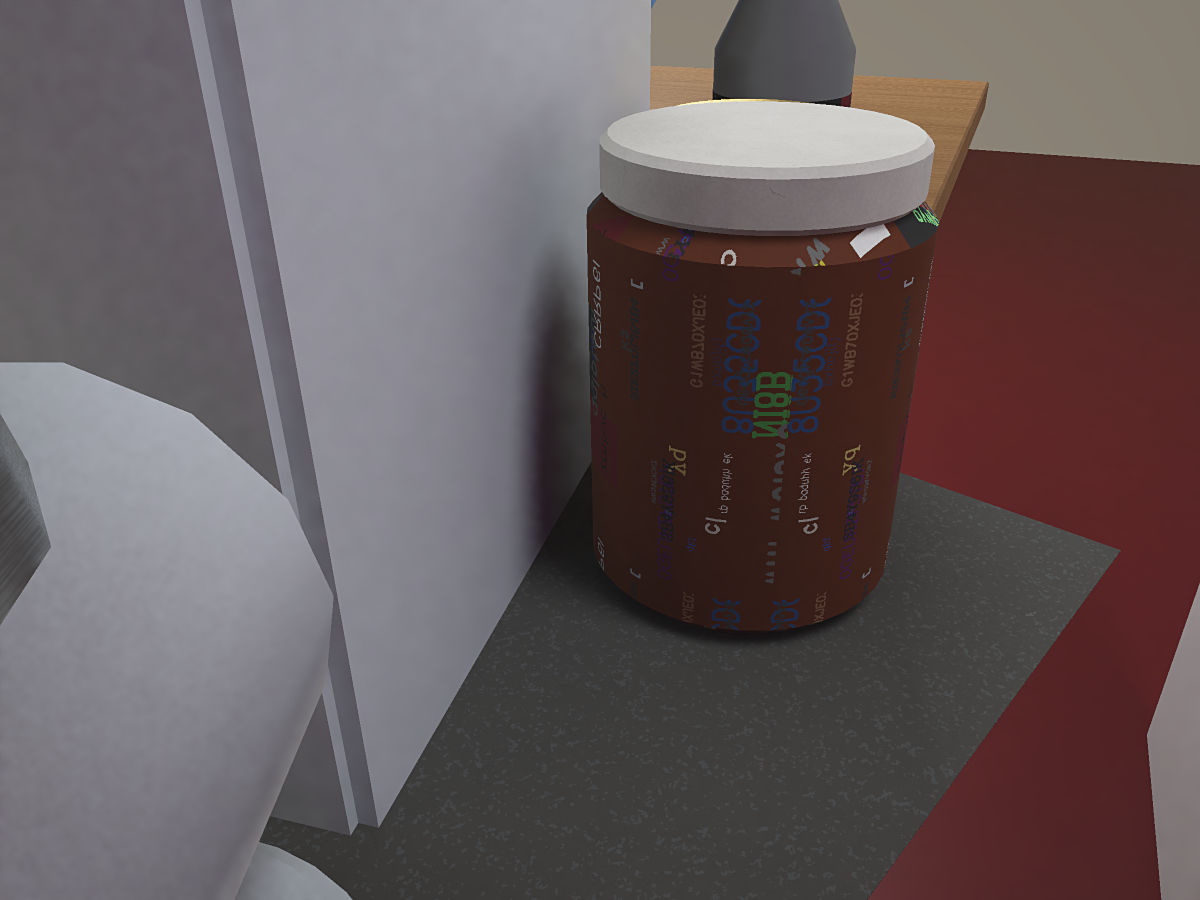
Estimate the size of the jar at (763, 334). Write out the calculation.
True size ~ 14.2 cm
Edge pixels: (763, 101), (763, 633)
Size in the image = 633 - 101 = 532 px
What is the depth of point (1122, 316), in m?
2.649
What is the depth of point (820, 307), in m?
0.220
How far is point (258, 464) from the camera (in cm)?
17.0
